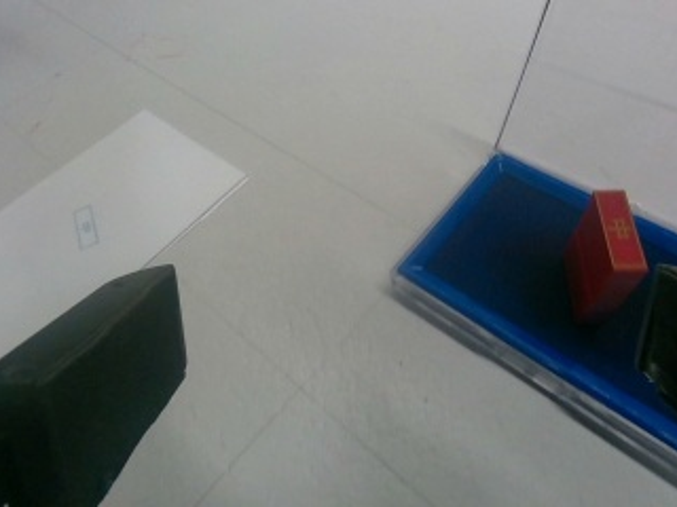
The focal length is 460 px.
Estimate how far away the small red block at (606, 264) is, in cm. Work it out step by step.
Real size ≈ 4.2 cm
Endpoints: (595, 193), (613, 310)
Size in the image = √((613 − 595)² + (310 − 193)²) = 118 px
Distance from the camera = focal length × real size / size in the image = 460 × 4.2 / 118 = 16.4 cm
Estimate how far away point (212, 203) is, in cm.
25.0
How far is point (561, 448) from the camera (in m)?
0.168
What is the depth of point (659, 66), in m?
0.270
